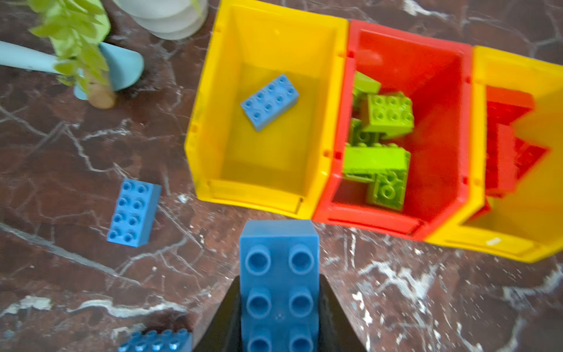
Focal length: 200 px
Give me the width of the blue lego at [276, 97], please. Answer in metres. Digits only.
0.036
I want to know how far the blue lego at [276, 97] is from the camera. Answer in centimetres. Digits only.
22.9
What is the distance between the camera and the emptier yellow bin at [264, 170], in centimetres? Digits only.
24.1
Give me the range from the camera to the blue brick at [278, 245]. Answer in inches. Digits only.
3.0
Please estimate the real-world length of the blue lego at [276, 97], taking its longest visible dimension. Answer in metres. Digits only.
0.063
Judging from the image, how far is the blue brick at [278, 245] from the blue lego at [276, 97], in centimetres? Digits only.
18.8
